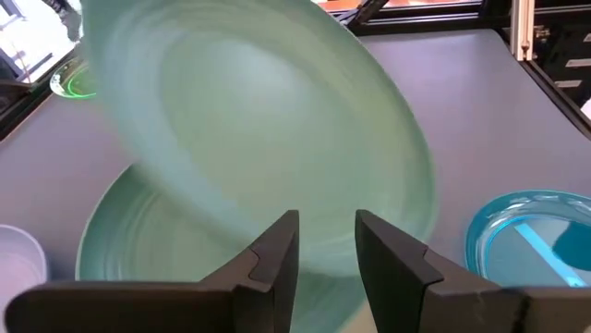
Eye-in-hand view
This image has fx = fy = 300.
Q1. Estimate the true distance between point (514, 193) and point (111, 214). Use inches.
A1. About 13.8 in apart.

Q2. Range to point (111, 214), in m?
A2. Point (111, 214) sits about 0.253 m away.

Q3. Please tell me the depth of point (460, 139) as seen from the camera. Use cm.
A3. I'd say 33.1 cm.

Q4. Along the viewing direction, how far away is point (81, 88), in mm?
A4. 472 mm from the camera.

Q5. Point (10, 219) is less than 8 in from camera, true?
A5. No

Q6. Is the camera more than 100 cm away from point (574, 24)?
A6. No

